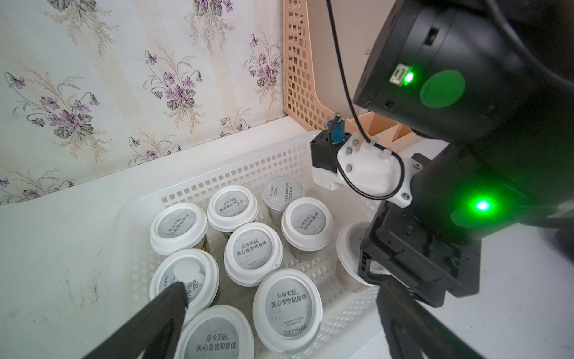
The gap between the jaw tips and the yogurt cup at x=288, y=307 is about 12.9 cm.
Compared with the jaws, the white perforated basket at x=128, y=255 is off to the left.
The fingertips would draw even with the white perforated basket at x=128, y=255 after a forward move of 10.1 cm.
